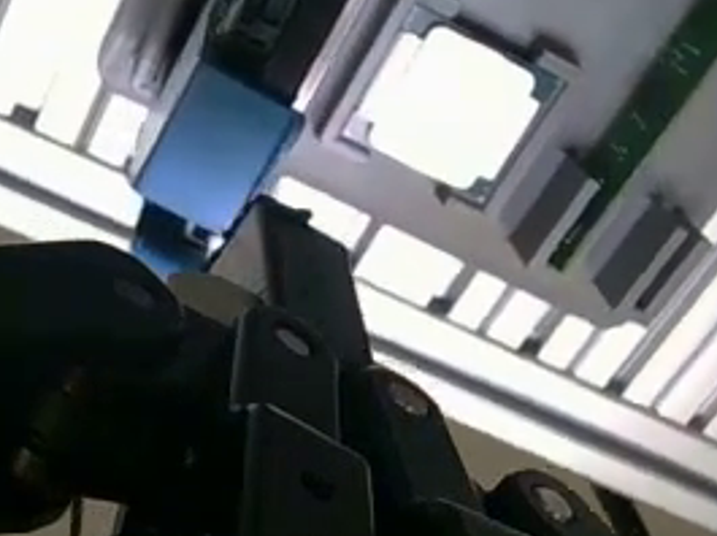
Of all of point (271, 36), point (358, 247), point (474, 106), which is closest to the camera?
point (271, 36)

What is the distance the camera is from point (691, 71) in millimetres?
340

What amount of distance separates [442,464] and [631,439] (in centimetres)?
33.5

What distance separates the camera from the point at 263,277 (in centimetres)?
14.4

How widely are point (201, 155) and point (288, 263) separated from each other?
4.5 cm

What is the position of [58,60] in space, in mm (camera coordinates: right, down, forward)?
(-97, -67, 342)

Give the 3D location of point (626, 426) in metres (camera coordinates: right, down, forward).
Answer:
(0.104, 0.062, 0.430)

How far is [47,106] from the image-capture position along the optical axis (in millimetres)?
349

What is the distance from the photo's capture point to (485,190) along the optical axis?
0.36 meters

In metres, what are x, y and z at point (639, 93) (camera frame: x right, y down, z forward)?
(0.087, -0.055, 0.351)

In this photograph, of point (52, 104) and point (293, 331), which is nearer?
point (293, 331)

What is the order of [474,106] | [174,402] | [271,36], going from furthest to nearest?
[474,106]
[271,36]
[174,402]

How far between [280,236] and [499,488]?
5.4 cm

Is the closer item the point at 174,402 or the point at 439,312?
the point at 174,402

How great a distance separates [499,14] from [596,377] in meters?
0.15

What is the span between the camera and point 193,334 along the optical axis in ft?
0.40

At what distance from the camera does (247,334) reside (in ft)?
0.38

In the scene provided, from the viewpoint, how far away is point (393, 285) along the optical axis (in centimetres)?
39.7

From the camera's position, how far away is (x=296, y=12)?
0.591 ft

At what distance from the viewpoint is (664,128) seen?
343 mm

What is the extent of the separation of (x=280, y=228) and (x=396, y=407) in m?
0.05

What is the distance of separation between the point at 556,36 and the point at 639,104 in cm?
3.5
